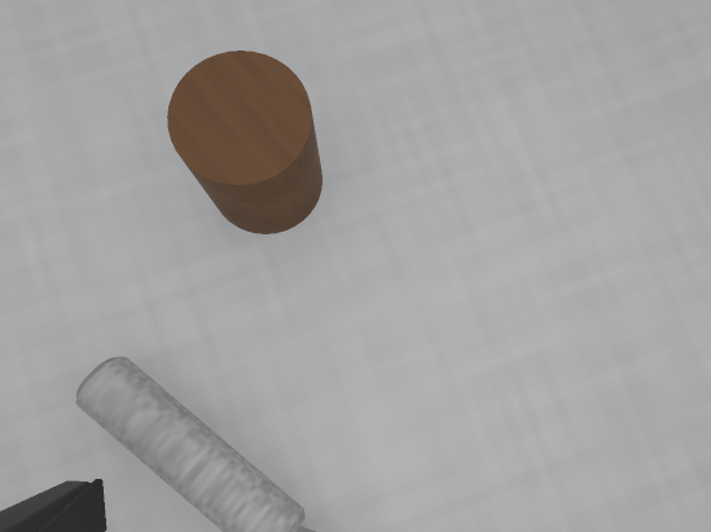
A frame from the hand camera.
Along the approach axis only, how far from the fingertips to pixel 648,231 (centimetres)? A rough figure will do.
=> 3 centimetres
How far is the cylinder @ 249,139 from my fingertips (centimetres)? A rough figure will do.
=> 7 centimetres
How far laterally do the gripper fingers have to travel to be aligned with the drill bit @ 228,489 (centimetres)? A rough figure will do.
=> left by 3 centimetres
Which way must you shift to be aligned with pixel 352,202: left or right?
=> left
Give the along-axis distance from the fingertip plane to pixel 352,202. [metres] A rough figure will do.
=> 0.03 metres
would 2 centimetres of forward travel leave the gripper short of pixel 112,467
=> no
